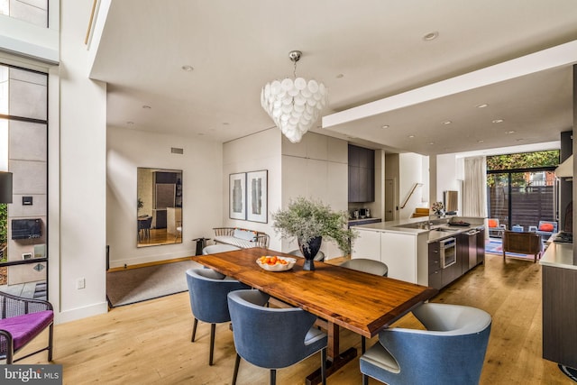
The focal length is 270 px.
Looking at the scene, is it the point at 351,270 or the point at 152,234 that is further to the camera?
the point at 152,234

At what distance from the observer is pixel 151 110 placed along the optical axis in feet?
14.3

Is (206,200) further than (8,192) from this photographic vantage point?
Yes

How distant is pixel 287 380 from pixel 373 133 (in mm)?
3529

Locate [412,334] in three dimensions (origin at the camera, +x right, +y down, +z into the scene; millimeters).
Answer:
(636, 730, 1389)

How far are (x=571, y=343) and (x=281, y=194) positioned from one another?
3.98 meters

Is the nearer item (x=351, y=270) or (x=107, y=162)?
(x=351, y=270)

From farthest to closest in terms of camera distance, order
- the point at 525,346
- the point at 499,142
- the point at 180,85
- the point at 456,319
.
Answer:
1. the point at 499,142
2. the point at 180,85
3. the point at 525,346
4. the point at 456,319

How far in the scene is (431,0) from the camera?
186 centimetres

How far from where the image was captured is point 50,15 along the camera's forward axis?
9.91 ft

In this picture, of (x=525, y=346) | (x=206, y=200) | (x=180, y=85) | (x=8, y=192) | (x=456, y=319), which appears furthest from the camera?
(x=206, y=200)

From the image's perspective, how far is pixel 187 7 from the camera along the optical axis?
1959 millimetres

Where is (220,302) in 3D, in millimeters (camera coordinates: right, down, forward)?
(-576, 930, 2291)

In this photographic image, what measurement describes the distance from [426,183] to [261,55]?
931cm

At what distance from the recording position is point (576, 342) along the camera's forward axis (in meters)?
2.22

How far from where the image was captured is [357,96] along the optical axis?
3.68 m

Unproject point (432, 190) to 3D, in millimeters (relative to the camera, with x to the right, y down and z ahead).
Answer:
(3490, -44, 6574)

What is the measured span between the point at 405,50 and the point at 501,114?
1764 millimetres

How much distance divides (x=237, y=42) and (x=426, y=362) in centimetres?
268

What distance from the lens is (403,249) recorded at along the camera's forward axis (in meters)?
3.62

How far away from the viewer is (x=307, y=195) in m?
5.61

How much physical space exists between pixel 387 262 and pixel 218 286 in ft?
8.32

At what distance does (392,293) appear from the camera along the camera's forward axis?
6.15ft
